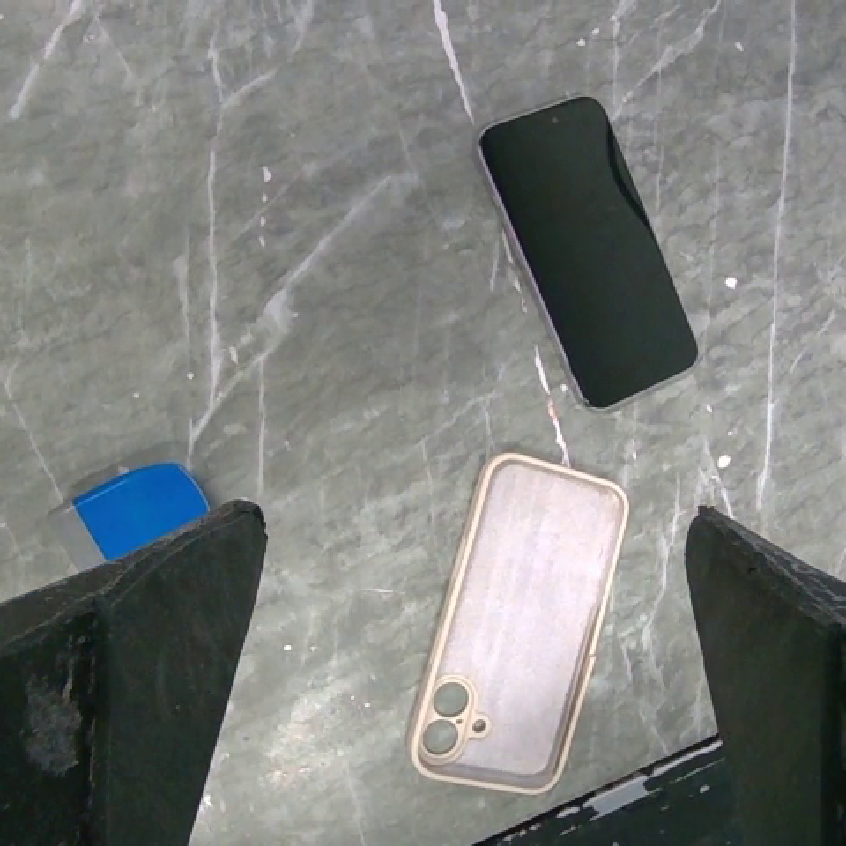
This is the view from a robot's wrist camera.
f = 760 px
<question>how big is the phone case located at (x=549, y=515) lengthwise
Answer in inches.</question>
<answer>6.1 in.</answer>
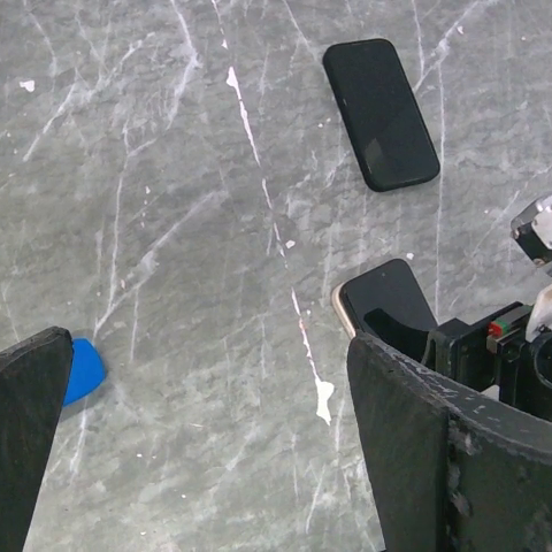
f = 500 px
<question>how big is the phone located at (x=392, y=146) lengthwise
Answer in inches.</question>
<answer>5.9 in.</answer>
